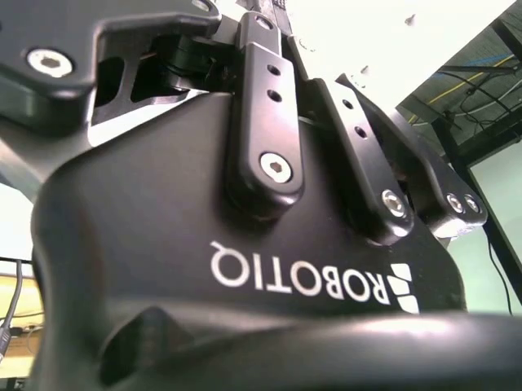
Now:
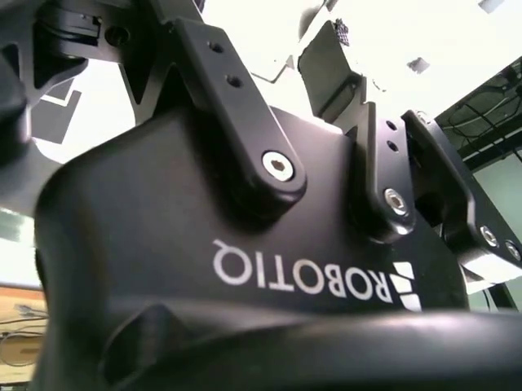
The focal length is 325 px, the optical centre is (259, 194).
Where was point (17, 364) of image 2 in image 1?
hidden
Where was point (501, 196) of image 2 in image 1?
[517, 181]
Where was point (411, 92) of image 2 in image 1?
[411, 46]
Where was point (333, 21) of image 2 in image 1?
out of view
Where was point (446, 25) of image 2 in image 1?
out of view
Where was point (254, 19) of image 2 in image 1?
out of view
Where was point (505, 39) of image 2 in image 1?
out of view
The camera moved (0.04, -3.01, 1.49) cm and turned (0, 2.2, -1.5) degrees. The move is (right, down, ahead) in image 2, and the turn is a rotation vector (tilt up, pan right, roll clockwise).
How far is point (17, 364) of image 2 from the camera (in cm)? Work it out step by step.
In image 1: hidden, so can't triangulate
Depth: about 124.4 cm
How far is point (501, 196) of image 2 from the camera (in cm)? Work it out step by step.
In image 1: (517, 181)
Lens distortion: too large to triangulate
Depth: about 111.4 cm
